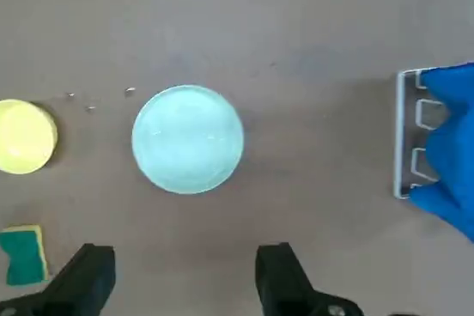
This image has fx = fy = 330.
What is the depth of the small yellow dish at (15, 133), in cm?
52.0
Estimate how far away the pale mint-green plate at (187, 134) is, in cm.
54.7
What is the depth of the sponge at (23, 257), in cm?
62.0
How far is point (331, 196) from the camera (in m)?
0.603
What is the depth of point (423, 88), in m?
0.564
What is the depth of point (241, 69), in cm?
55.0
